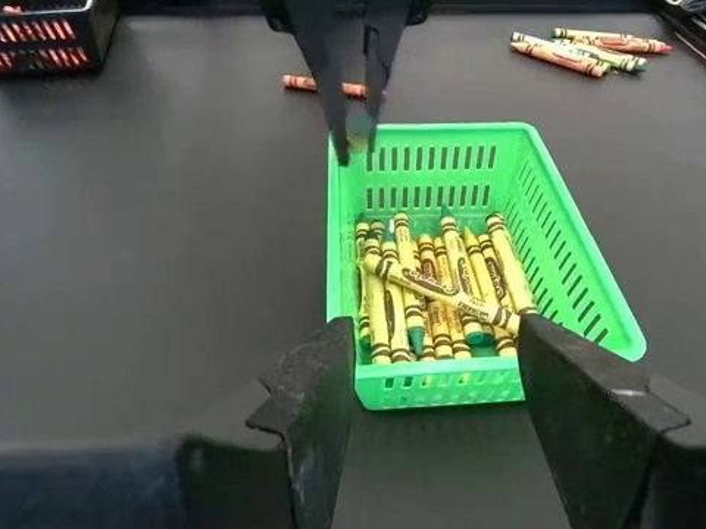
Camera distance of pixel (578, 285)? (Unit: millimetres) It's 201 mm away.
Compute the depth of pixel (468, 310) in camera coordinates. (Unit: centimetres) Pixel (468, 310) sits about 22.4 cm away.
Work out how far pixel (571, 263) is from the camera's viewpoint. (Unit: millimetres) I'd estimate 207 mm.
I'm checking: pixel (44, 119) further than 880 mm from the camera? no
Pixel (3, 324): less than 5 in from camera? no
